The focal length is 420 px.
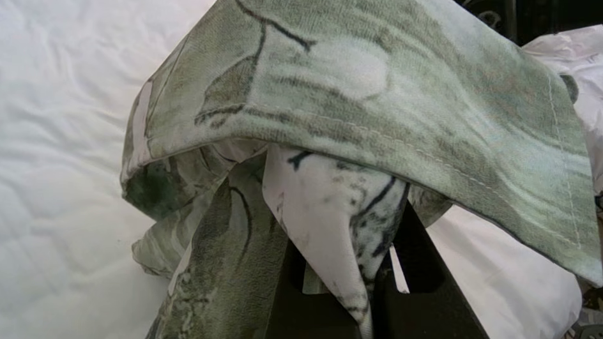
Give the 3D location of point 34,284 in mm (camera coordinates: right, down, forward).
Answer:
(-230, 99, 354)

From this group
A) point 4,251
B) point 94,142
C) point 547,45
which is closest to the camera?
point 4,251

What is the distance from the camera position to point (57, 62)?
1.640ft

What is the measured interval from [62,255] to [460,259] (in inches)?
17.37

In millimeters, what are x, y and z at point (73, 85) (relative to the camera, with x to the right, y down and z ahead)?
(-266, -98, 490)

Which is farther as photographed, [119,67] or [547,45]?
[547,45]

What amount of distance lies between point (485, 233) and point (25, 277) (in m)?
0.518

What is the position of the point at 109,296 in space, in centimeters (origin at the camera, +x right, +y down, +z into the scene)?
(-17.2, 11.4, 36.8)

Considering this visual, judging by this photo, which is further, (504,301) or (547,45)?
(547,45)

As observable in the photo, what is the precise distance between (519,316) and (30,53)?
0.671 meters

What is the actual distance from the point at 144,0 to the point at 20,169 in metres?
0.309

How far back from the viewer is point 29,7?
53.0 centimetres

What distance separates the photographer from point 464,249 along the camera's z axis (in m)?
0.521

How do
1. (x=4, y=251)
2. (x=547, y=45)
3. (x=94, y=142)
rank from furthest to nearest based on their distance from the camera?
(x=547, y=45) > (x=94, y=142) > (x=4, y=251)

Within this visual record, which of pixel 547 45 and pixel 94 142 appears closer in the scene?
pixel 94 142

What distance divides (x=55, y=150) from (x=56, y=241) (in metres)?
0.108

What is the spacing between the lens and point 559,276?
0.545 m

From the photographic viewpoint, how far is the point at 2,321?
0.332 metres

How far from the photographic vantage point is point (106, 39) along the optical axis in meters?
0.541

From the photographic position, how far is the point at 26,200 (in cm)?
39.3

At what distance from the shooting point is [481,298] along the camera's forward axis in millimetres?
499

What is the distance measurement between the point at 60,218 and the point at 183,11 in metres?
0.353

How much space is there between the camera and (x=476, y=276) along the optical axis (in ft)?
1.673
